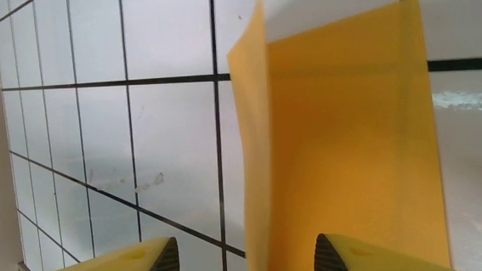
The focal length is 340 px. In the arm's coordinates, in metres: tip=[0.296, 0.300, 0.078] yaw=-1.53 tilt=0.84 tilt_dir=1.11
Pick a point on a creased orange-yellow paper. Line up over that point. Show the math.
Creased orange-yellow paper: at (335, 106)
Where the gripper would land: (355, 198)
Offset right in the picture: about -0.008 m
Offset up in the picture: about 0.037 m
Picture right, in the arm's axes = (cos(yaw), sin(yaw)) = (cos(-1.53), sin(-1.53)) = (0.041, -0.999)
Picture up, in the arm's axes = (-sin(yaw), cos(yaw)) = (0.999, 0.041)
Move = offset right * picture right + offset up * picture up = -0.008 * (0.041, -0.999) + 0.037 * (0.999, 0.041) = (0.037, 0.010) m
Goal = tip + move = (0.296, 0.300) + (0.037, 0.010) = (0.333, 0.310) m
Length of the move = sqrt(0.037^2 + 0.010^2) = 0.038 m
Lined up before moving (within 0.02 m)? 0.038 >= 0.02, so no
